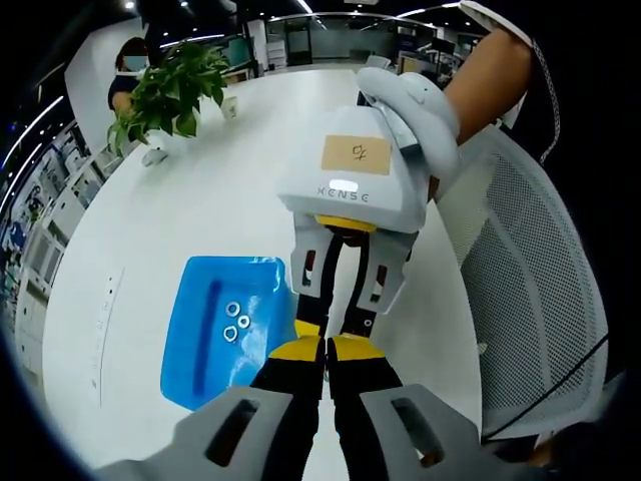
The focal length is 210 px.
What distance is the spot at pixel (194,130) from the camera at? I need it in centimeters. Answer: Close to 40.6 cm.
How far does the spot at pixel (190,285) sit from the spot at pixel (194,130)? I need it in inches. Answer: About 16.7 in apart.
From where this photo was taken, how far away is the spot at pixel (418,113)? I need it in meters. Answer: The camera is 0.061 m from the spot at pixel (418,113).
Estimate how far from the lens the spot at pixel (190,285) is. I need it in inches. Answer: The depth is 8.0 in.
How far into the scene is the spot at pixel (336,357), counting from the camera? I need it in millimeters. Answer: That's 84 mm.
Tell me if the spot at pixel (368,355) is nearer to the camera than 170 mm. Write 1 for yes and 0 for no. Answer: 1
